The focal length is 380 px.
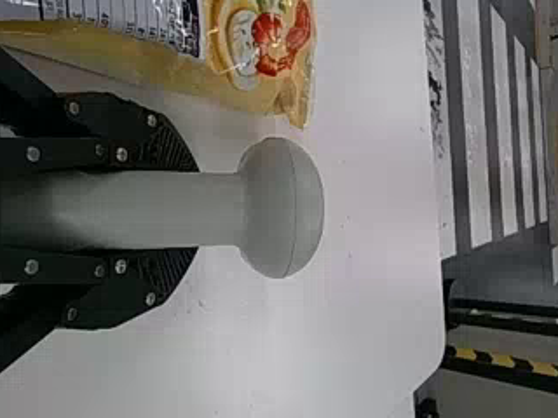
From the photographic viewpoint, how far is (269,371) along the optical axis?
0.923 ft

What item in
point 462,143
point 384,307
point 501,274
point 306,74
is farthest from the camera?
point 501,274

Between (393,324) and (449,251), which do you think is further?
(449,251)

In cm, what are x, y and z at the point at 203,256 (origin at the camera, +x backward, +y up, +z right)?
(-24.5, -3.0, -4.7)

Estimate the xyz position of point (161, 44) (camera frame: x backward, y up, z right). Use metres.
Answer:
(-0.170, 0.072, -0.051)

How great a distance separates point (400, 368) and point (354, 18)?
1.263ft

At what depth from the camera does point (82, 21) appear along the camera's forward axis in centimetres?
14.9

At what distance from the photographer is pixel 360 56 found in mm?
385

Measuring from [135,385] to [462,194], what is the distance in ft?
9.41

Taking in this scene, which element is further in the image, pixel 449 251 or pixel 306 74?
pixel 449 251

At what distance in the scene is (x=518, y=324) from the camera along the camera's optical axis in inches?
70.08

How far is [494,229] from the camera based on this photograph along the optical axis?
320.8cm

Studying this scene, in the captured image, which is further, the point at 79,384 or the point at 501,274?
the point at 501,274

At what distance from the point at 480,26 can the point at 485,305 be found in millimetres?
2438

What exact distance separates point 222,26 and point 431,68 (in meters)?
2.53

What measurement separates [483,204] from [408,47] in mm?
2993

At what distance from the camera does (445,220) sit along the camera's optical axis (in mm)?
2414

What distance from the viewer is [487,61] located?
3253 millimetres

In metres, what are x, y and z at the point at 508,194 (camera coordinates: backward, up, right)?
(-3.612, 0.150, 2.321)

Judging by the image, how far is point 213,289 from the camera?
0.821 feet

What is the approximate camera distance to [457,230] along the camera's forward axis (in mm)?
2581

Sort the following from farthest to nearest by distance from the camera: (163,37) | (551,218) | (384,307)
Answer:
(551,218)
(384,307)
(163,37)

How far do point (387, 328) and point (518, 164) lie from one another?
445.4 cm
